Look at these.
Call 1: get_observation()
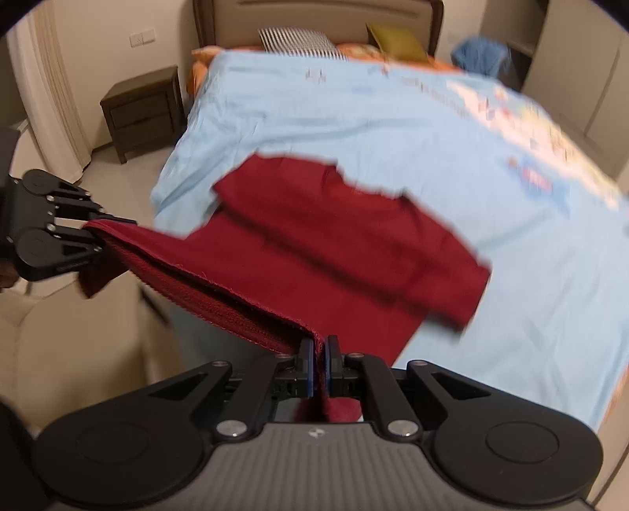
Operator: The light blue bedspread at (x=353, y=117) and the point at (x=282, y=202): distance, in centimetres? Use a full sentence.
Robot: A straight line from the light blue bedspread at (x=353, y=117) to the point at (x=282, y=202) would be 43.3 cm long.
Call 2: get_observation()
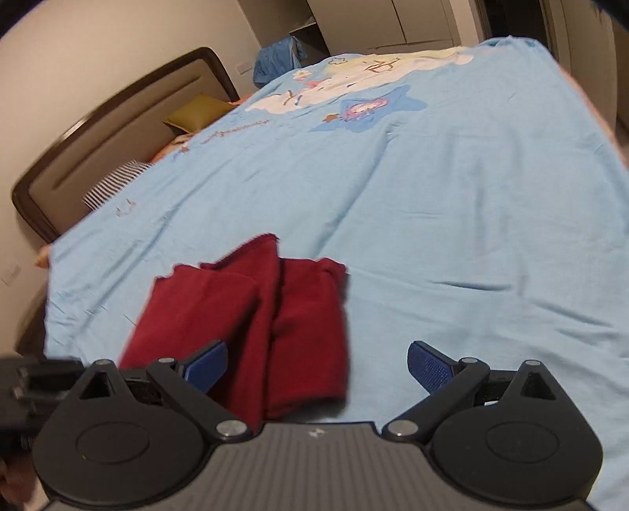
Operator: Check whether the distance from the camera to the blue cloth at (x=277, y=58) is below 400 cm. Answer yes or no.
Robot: Yes
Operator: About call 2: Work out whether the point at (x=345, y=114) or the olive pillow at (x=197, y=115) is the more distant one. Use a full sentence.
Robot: Between the point at (x=345, y=114) and the olive pillow at (x=197, y=115), the object deeper in the scene is the olive pillow at (x=197, y=115).
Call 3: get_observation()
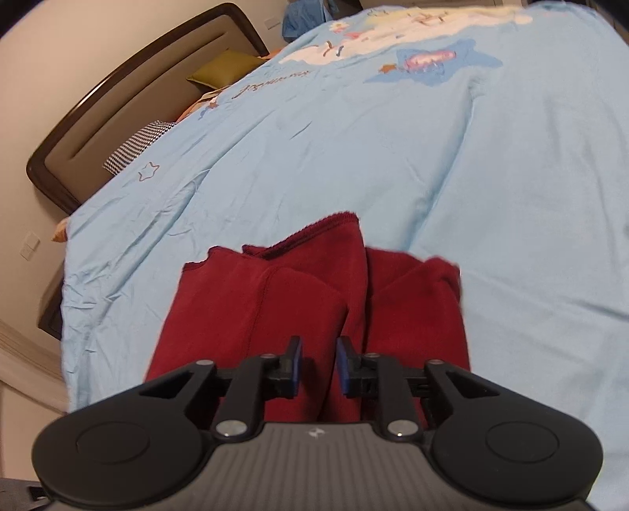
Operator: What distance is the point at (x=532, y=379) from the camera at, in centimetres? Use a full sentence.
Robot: The scene depth at the point at (x=532, y=379) is 14.3 cm.
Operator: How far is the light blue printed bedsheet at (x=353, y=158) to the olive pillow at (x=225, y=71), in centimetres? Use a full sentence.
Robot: The segment joining the light blue printed bedsheet at (x=353, y=158) and the olive pillow at (x=225, y=71) has a length of 164.5 cm.
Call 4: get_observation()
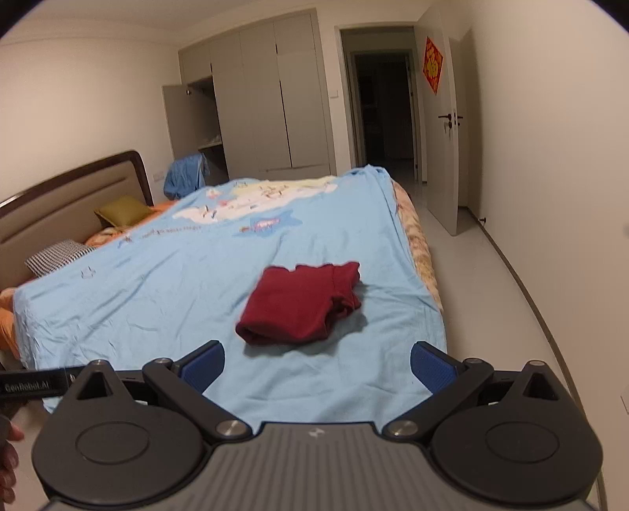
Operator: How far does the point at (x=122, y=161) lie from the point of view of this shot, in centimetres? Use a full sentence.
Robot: The distance between the lens and the point at (x=122, y=161) is 201.1 cm.
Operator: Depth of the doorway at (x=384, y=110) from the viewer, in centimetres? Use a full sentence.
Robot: From the viewpoint of this photo, the doorway at (x=384, y=110) is 425.4 cm away.
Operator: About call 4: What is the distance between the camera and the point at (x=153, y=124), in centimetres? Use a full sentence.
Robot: The estimated depth of the point at (x=153, y=124) from the camera is 248.3 cm.
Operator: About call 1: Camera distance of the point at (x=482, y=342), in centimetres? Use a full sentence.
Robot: From the look of it, the point at (x=482, y=342) is 38.2 cm from the camera.
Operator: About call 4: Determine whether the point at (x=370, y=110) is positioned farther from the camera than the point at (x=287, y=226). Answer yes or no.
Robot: Yes
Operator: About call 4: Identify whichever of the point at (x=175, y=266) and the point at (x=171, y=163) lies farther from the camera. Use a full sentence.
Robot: Of the point at (x=175, y=266) and the point at (x=171, y=163), the camera is farther from the point at (x=171, y=163).
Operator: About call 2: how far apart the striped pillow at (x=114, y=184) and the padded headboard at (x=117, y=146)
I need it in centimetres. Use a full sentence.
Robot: The padded headboard at (x=117, y=146) lies at a distance from the striped pillow at (x=114, y=184) of about 43.1 cm.
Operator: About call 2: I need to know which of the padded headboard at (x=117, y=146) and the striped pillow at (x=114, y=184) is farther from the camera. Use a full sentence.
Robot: Looking at the padded headboard at (x=117, y=146) and the striped pillow at (x=114, y=184), the one further back is the padded headboard.
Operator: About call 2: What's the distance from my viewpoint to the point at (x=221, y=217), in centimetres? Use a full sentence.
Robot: Looking through the camera, the point at (x=221, y=217) is about 52.0 cm away.
